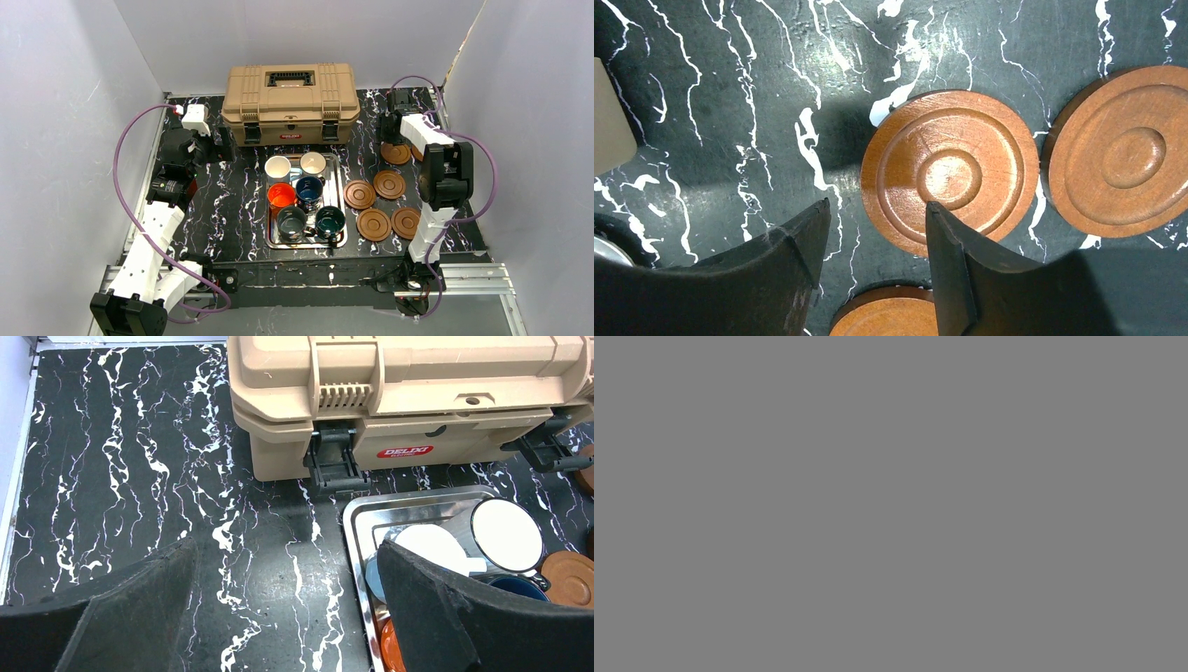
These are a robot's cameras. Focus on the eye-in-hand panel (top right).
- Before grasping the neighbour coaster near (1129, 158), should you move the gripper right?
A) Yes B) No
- A)
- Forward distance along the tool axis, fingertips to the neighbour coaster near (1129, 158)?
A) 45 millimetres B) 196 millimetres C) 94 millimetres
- A)
